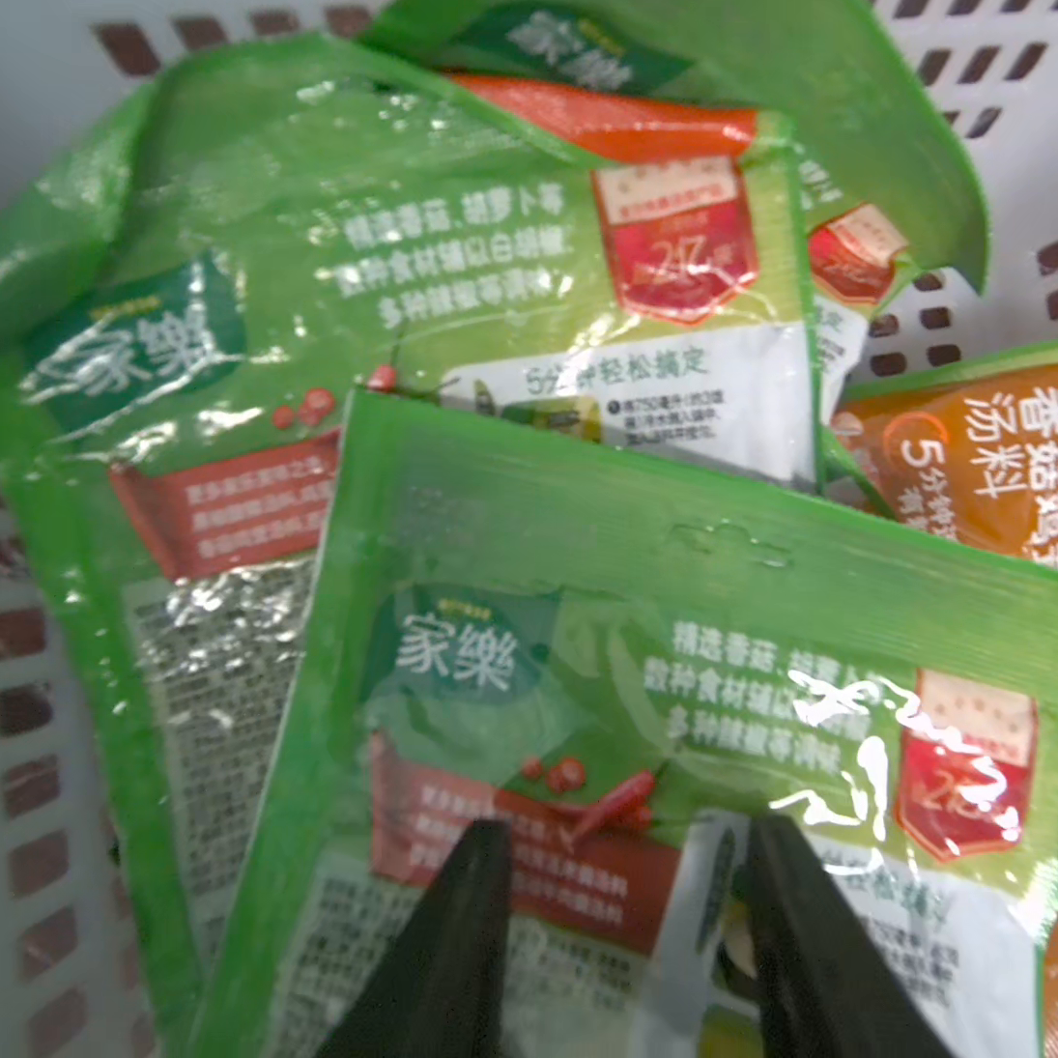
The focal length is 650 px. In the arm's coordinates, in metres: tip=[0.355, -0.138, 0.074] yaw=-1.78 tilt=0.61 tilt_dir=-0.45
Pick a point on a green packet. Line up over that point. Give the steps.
Green packet: pixel (618, 649)
Where the gripper would land: (627, 844)
Offset right in the image: about -0.001 m
Offset up in the image: about 0.026 m
Image right, in the arm's axes = (cos(yaw), sin(yaw)) = (cos(-1.78), sin(-1.78)) = (-0.208, -0.978)
Image up, in the arm's axes = (-sin(yaw), cos(yaw)) = (0.978, -0.208)
Move = offset right * image right + offset up * image up = -0.001 * (-0.208, -0.978) + 0.026 * (0.978, -0.208) = (0.026, -0.004) m
New position = tip + move = (0.355, -0.138) + (0.026, -0.004) = (0.381, -0.142) m
Distance to move = sqrt(0.026^2 + (-0.004)^2) = 0.026 m
Lined up before moving (within 0.02 m)? 0.026 >= 0.02, so no
